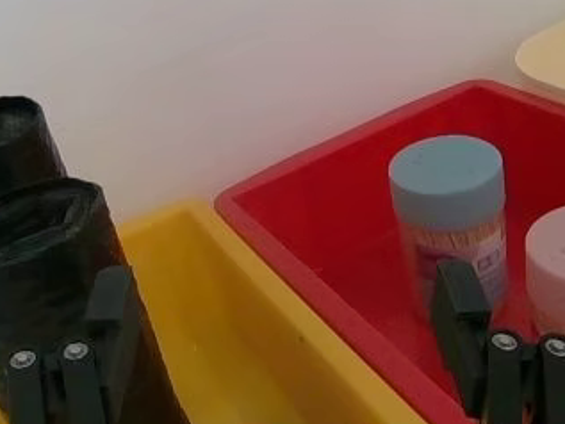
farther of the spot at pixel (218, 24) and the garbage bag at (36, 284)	The spot at pixel (218, 24).
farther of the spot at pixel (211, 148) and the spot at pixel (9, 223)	The spot at pixel (211, 148).
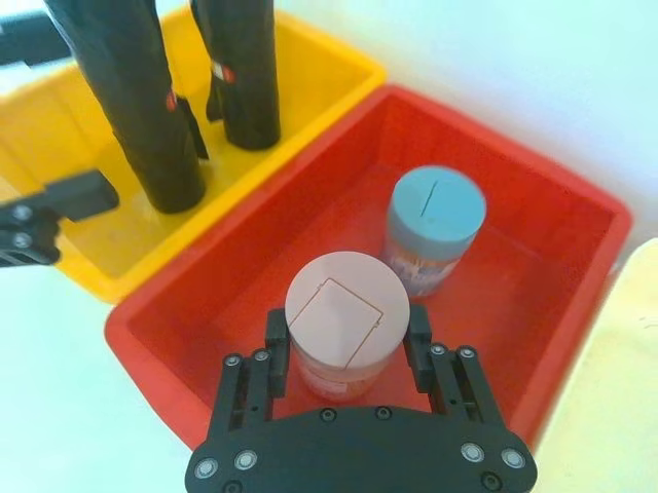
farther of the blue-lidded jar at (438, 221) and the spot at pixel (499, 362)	The spot at pixel (499, 362).
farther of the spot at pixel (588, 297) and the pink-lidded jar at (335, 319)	The spot at pixel (588, 297).
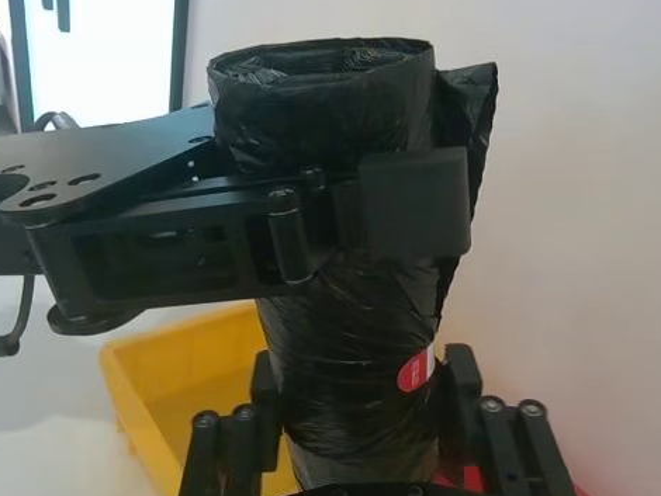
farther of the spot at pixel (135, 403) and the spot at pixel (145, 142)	The spot at pixel (135, 403).
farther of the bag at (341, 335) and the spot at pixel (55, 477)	The spot at pixel (55, 477).
